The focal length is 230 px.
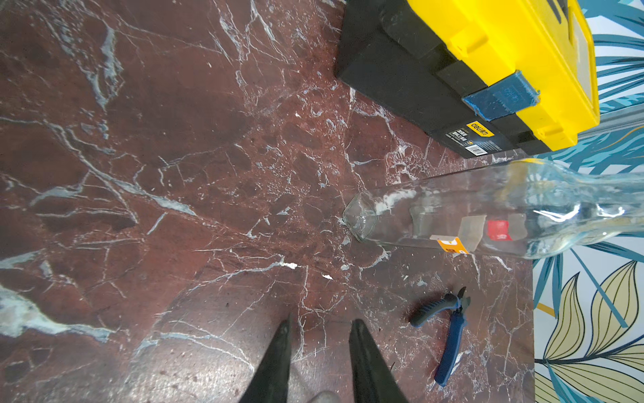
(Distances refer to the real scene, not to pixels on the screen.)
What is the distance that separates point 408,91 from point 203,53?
24.5cm

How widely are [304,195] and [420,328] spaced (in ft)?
0.906

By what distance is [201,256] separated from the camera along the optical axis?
0.211 meters

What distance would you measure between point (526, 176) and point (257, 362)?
275 millimetres

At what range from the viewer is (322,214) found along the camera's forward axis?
28.2 centimetres

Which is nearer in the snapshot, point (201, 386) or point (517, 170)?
point (517, 170)

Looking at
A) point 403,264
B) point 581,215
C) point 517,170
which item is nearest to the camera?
point 581,215

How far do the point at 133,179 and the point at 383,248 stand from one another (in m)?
0.298

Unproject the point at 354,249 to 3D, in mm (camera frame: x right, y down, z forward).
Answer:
(44, 61, 303)

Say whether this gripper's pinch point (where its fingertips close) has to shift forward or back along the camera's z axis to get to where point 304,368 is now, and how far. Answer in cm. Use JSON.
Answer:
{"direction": "back", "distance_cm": 2.7}

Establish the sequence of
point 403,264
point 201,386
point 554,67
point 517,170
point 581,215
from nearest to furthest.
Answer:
point 581,215 → point 517,170 → point 201,386 → point 554,67 → point 403,264

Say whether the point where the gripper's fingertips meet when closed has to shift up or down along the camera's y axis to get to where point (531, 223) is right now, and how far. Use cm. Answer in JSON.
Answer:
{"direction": "up", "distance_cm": 3.7}

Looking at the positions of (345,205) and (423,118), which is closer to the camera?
(345,205)

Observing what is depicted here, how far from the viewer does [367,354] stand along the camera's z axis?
7.3 centimetres

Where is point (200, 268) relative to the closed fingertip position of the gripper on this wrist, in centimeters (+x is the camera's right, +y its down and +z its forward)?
(-11.3, 0.9, 11.5)

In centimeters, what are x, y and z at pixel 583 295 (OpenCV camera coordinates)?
(63.2, 21.3, 54.2)

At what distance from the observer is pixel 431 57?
0.237 m

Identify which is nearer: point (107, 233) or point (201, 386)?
point (107, 233)

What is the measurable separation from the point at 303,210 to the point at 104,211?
175 mm

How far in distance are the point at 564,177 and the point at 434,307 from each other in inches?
10.65

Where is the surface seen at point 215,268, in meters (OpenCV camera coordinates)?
(-0.101, 0.061, 0.216)

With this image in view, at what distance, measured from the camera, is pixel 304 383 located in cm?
6.3

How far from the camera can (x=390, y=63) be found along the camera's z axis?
0.850ft

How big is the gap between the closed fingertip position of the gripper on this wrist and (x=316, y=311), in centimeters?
18.6

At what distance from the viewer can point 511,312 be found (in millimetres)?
518

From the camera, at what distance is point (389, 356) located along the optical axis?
31.7cm

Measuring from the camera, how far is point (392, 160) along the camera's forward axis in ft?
1.168
